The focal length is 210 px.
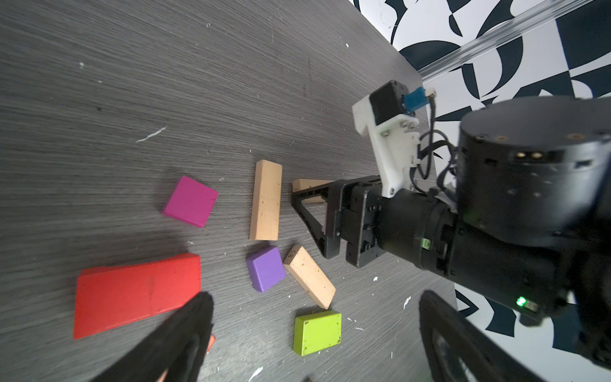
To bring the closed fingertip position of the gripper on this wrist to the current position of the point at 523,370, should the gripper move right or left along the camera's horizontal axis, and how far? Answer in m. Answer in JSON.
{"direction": "right", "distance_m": 0.058}

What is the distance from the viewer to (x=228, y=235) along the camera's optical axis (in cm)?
19.7

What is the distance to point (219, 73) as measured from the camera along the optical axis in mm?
216

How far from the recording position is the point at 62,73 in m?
0.14

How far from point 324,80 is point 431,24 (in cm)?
43.9

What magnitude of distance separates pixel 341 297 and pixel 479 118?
251mm

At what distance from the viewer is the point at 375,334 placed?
12.61 inches

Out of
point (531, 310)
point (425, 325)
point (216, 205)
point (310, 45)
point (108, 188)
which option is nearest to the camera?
point (425, 325)

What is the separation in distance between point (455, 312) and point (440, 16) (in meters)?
0.69

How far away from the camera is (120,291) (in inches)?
4.83

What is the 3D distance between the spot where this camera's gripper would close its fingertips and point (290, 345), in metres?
0.17

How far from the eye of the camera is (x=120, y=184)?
0.15m

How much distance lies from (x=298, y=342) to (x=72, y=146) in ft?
0.79

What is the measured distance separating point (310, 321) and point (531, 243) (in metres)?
0.20

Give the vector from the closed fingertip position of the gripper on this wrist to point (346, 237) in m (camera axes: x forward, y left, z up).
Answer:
(0.087, -0.028, 0.007)

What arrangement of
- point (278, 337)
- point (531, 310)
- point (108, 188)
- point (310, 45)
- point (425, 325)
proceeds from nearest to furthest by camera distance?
point (425, 325)
point (531, 310)
point (108, 188)
point (278, 337)
point (310, 45)

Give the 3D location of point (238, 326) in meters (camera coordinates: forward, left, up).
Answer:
(0.191, 0.067, -0.121)

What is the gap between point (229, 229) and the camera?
0.655 feet

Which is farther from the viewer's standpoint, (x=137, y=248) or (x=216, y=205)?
(x=216, y=205)

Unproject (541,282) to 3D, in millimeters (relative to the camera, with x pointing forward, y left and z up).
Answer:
(114, -122, -51)

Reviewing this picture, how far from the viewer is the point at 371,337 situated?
312 millimetres

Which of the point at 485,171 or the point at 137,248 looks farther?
the point at 137,248

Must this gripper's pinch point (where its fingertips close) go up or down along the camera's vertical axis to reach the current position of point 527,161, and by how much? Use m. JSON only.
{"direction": "up", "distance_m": 0.059}

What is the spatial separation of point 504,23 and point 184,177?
0.83 metres

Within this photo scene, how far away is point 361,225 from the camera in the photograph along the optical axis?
6.64 inches

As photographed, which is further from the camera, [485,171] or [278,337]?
[278,337]

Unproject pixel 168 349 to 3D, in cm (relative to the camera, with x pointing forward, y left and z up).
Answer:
(7.0, 4.8, -5.1)
